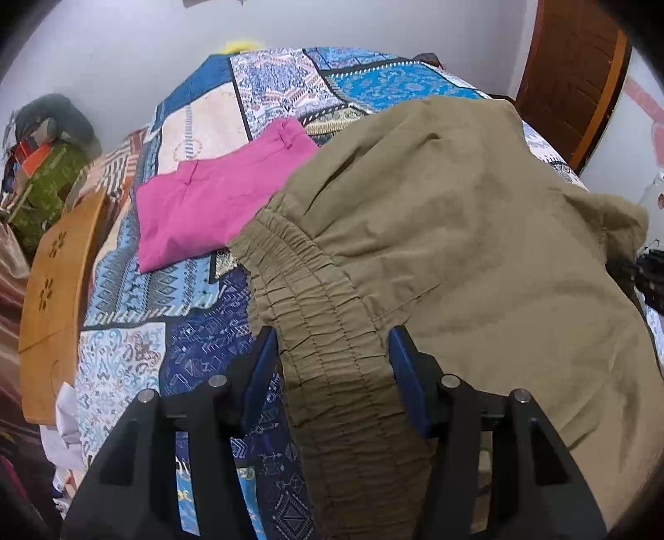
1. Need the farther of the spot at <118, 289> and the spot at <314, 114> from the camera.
The spot at <314, 114> is more distant.
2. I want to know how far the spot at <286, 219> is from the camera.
It's roughly 17.1 centimeters from the lens.
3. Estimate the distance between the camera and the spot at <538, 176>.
The depth is 15.0 centimeters.
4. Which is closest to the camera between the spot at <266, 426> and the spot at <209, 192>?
Pretty sure it's the spot at <266, 426>.
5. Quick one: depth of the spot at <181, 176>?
29.7 centimeters or so.
